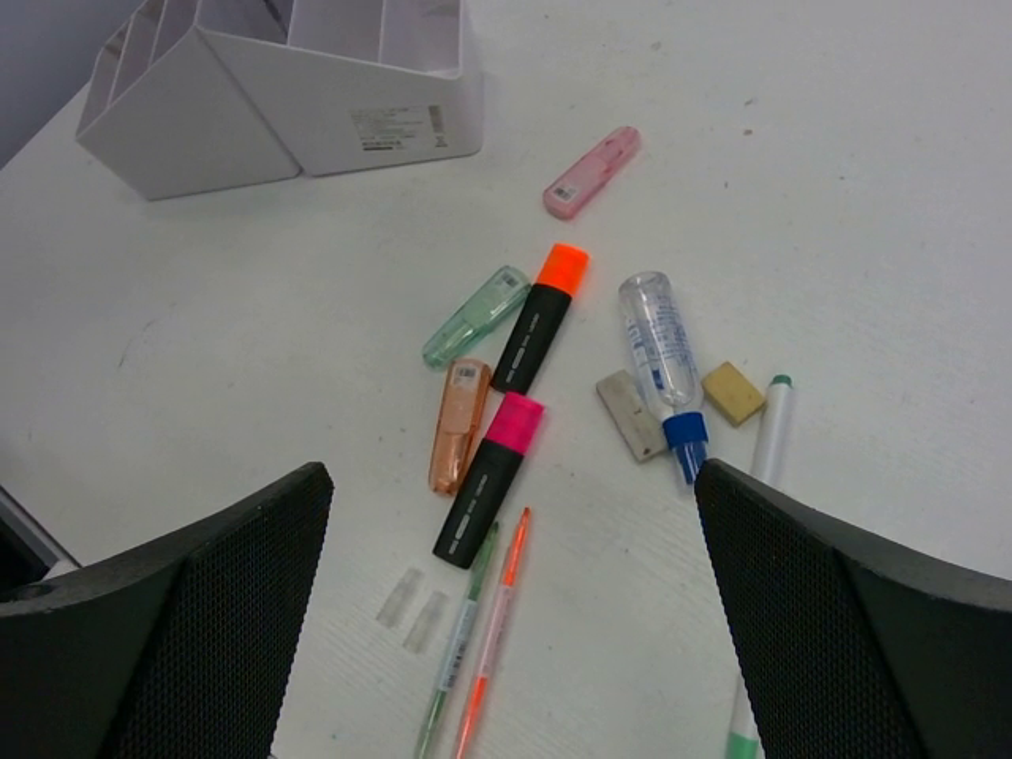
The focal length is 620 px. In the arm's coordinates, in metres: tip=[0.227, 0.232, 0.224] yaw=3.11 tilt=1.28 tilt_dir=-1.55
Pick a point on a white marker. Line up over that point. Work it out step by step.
White marker: at (767, 459)
Going straight down, the gripper lands at: (592, 568)
Offset right in the image ≈ 0.099 m
Offset up in the image ≈ 0.055 m
Image right, in the arm's axes = (cos(yaw), sin(yaw)) = (cos(3.11), sin(3.11)) = (-1.000, 0.032)
Image up, in the arm's axes = (-sin(yaw), cos(yaw)) = (-0.032, -1.000)
Move = offset right × image right + offset up × image up = 0.099 × (-1.000, 0.032) + 0.055 × (-0.032, -1.000) = (-0.101, -0.052) m
New position = tip + move = (0.227, 0.232) + (-0.101, -0.052) = (0.126, 0.180) m
Distance to move = √((-0.101)² + (-0.052)²) = 0.114 m
Lined up already (within 0.02 m)? 0.114 ≥ 0.02, so no
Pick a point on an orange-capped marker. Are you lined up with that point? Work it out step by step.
Orange-capped marker: at (560, 277)
Going straight down, the gripper lands at: (592, 568)
Offset right in the image ≈ -0.011 m
Offset up in the image ≈ 0.178 m
Image right, in the arm's axes = (cos(yaw), sin(yaw)) = (cos(3.11), sin(3.11)) = (-1.000, 0.032)
Image up, in the arm's axes = (-sin(yaw), cos(yaw)) = (-0.032, -1.000)
Move = offset right × image right + offset up × image up = -0.011 × (-1.000, 0.032) + 0.178 × (-0.032, -1.000) = (0.005, -0.178) m
New position = tip + move = (0.227, 0.232) + (0.005, -0.178) = (0.232, 0.054) m
Distance to move = √(0.005² + (-0.178)²) = 0.178 m
Lined up (within 0.02 m)? 0.178 ≥ 0.02, so no
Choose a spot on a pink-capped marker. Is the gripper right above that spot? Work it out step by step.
Pink-capped marker: at (589, 174)
Going straight down, the gripper lands at: (592, 568)
Offset right in the image ≈ 0.012 m
Offset up in the image ≈ 0.260 m
Image right, in the arm's axes = (cos(yaw), sin(yaw)) = (cos(3.11), sin(3.11)) = (-1.000, 0.032)
Image up, in the arm's axes = (-sin(yaw), cos(yaw)) = (-0.032, -1.000)
Move = offset right × image right + offset up × image up = 0.012 × (-1.000, 0.032) + 0.260 × (-0.032, -1.000) = (-0.020, -0.260) m
New position = tip + move = (0.227, 0.232) + (-0.020, -0.260) = (0.207, -0.028) m
Distance to move = √((-0.020)² + (-0.260)²) = 0.261 m
Lined up (within 0.02 m)? 0.261 ≥ 0.02, so no
